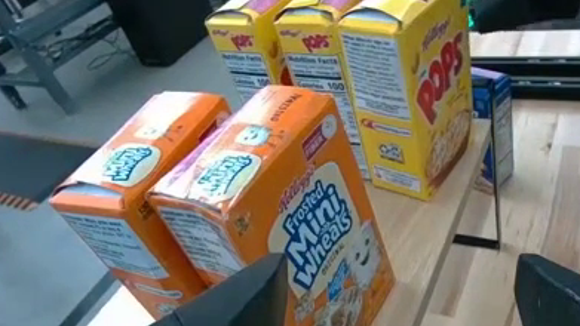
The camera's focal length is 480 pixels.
A string stretched from the surface at <278, 237> to the orange boxes @ <276, 212> would measure 1 cm.
Measured from the camera, the surface at <30, 100> sits behind the surface at <330, 243> by 352 cm.
The Euclidean distance from the surface at <343, 288> to the surface at <261, 52> measures 15 cm.
In camera coordinates, the orange boxes @ <276, 212> have a depth of 18 cm.
The distance from the camera to the surface at <343, 288> comes out to 22 cm.
The segment joining the surface at <30, 100> and the surface at <330, 243> has a length of 399 cm.
